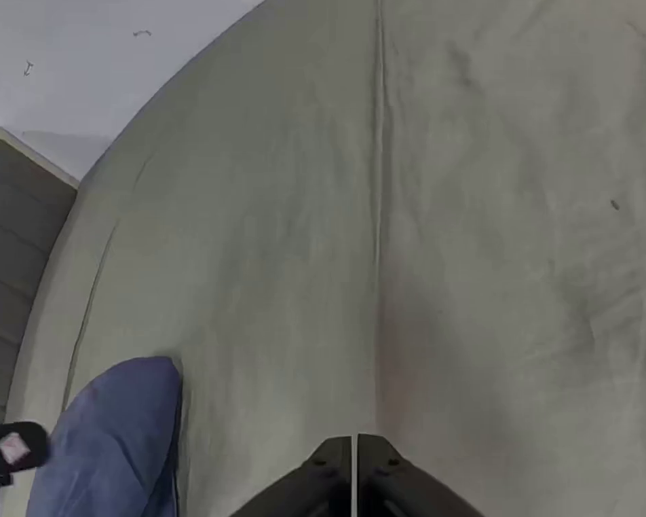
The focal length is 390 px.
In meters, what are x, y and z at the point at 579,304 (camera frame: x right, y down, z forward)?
(0.115, 0.019, 0.147)

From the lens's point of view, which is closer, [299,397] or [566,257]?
[566,257]

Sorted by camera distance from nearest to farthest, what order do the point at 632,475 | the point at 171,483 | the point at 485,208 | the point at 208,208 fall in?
the point at 632,475
the point at 485,208
the point at 171,483
the point at 208,208

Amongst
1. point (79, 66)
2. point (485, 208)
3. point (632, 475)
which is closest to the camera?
point (632, 475)

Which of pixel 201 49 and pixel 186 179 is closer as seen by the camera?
pixel 186 179

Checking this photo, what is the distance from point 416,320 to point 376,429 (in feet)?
0.20

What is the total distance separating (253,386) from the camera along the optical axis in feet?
0.78

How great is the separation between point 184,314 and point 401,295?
206mm

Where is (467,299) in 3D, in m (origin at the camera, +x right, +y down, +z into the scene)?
(0.072, 0.020, 0.182)

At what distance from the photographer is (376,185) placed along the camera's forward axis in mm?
260

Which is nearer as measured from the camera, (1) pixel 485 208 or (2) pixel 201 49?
(1) pixel 485 208

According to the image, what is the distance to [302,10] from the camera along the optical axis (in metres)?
0.59

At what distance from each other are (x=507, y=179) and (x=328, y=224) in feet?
0.40

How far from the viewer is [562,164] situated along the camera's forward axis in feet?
0.61

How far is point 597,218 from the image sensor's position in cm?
16.0

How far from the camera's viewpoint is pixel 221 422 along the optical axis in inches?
9.43

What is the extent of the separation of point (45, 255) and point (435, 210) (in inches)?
46.21

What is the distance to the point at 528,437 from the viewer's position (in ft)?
0.44

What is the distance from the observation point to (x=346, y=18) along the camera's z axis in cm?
45.5

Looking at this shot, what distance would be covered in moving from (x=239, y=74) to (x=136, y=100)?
0.67m

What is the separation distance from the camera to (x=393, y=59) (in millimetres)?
332

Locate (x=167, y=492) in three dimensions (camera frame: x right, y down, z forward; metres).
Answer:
(-0.115, 0.165, 0.230)

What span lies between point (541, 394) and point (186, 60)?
1162 mm
